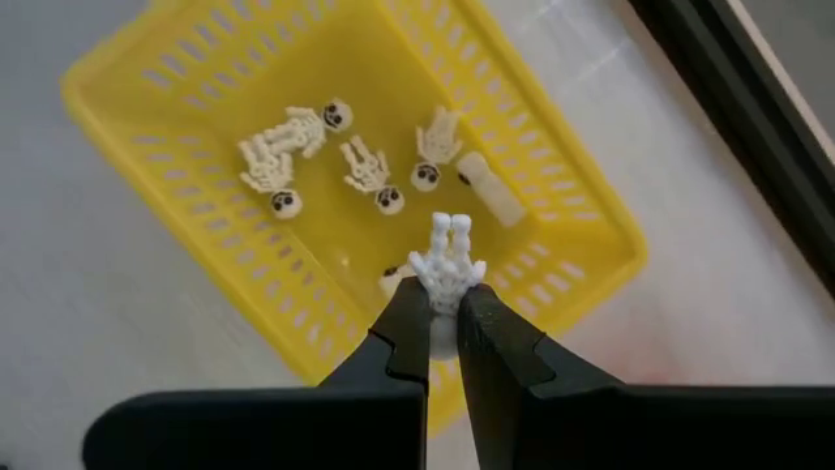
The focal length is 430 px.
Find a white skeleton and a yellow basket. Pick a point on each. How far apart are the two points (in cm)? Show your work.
White skeleton: pixel (369, 175), depth ≈ 17.0 cm
Yellow basket: pixel (189, 82), depth ≈ 14.6 cm
Offset across the image ≈ 6.6 cm
Depth offset = 17.0 - 14.6 = 2.4 cm
Distance = √(offset across the image² + depth offset²) = √(6.6² + 2.4²) = 7.0 cm
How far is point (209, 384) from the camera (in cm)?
18.8
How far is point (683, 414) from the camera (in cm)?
3.5
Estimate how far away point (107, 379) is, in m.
0.184
